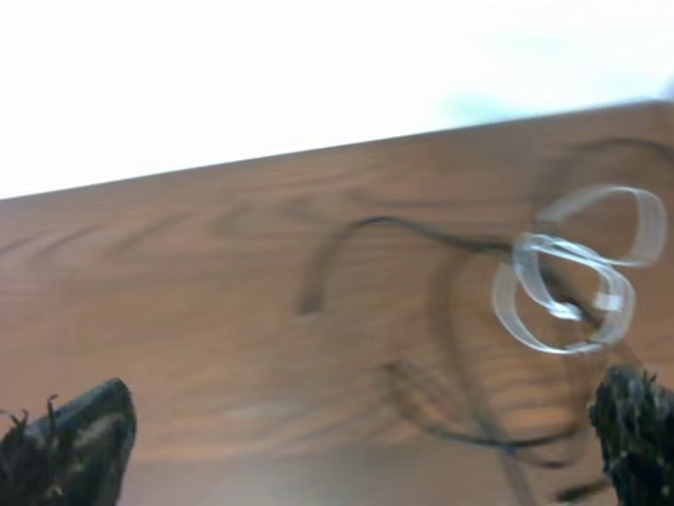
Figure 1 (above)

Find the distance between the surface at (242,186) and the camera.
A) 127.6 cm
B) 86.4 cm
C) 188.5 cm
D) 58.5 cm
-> D
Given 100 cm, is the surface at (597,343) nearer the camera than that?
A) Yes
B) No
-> A
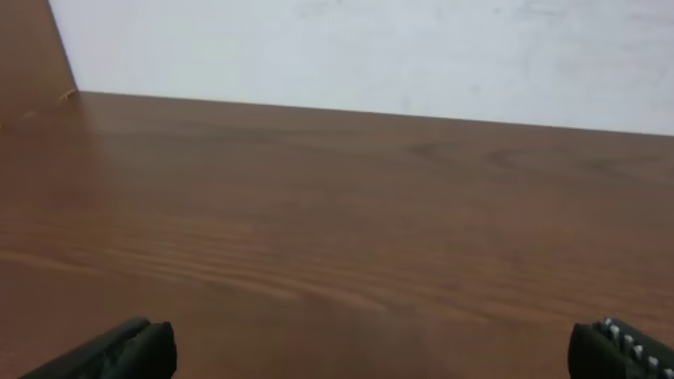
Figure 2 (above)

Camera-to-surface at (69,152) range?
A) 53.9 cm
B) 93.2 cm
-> A
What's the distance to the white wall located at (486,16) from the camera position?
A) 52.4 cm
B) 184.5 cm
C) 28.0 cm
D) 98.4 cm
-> A
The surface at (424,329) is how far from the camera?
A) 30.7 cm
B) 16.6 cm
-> A
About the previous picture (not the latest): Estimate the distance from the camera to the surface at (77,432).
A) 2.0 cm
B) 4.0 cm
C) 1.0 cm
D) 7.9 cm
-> D
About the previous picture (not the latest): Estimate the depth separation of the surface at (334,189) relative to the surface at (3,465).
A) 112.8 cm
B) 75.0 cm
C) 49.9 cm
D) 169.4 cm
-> C
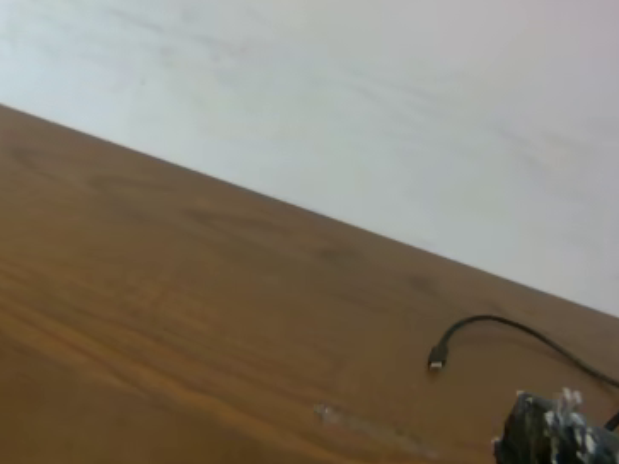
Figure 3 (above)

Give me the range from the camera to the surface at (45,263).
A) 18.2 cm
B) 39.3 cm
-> B
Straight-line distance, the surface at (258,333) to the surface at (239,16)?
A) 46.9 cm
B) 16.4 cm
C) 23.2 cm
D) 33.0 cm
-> D
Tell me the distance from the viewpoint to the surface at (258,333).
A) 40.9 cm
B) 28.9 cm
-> A
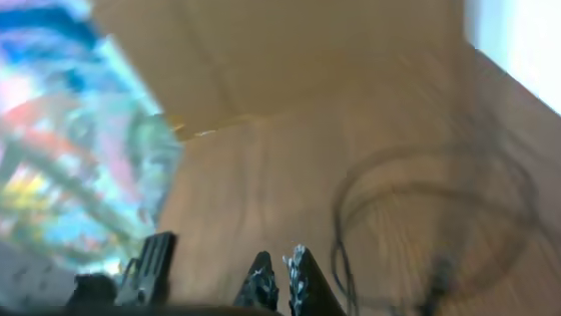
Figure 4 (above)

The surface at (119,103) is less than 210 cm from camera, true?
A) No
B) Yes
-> B
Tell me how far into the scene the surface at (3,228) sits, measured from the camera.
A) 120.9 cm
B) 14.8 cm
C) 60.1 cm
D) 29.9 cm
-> A
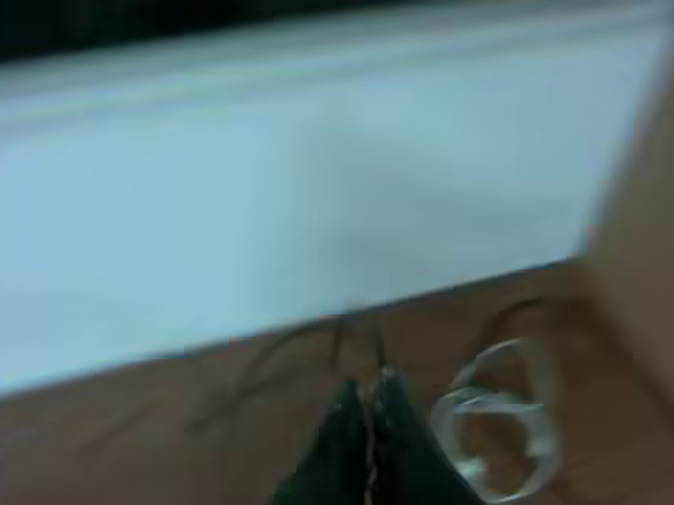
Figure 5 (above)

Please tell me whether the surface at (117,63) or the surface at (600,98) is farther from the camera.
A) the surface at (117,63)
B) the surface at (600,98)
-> B
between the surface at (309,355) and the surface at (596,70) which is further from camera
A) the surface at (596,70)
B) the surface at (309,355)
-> B
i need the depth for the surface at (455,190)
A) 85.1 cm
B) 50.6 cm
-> B
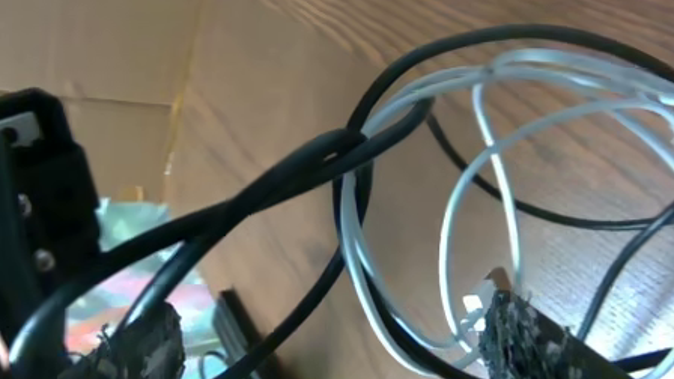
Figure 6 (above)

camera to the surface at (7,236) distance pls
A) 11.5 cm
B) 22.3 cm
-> A
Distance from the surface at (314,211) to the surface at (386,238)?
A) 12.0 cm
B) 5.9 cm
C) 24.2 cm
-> A
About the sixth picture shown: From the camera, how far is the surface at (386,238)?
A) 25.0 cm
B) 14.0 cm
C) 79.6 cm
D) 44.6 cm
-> D
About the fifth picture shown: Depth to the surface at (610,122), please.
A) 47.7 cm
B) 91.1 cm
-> A
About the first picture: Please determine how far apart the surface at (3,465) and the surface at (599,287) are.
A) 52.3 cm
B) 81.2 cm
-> A
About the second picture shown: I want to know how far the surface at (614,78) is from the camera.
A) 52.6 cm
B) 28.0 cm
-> A
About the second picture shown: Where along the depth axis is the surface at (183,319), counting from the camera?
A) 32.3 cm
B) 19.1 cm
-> A
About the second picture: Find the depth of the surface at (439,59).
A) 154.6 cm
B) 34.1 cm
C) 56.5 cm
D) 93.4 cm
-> C
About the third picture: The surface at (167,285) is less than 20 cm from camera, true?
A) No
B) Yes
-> A
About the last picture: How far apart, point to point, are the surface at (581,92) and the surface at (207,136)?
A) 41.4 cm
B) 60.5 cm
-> B
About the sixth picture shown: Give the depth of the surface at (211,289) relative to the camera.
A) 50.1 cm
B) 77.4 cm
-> B
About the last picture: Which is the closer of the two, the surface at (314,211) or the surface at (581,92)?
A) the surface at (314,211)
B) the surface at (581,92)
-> B
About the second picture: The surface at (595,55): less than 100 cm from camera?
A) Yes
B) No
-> A
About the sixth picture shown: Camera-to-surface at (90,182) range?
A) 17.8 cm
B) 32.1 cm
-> A
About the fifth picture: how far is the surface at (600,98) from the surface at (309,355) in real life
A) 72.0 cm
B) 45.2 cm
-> B
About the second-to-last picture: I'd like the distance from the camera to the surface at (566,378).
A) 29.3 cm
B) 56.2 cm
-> B
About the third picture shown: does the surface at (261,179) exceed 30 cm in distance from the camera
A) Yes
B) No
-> A
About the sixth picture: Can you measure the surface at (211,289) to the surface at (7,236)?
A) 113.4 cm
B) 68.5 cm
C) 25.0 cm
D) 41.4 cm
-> B
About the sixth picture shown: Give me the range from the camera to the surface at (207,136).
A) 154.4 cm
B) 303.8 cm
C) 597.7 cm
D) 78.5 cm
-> D
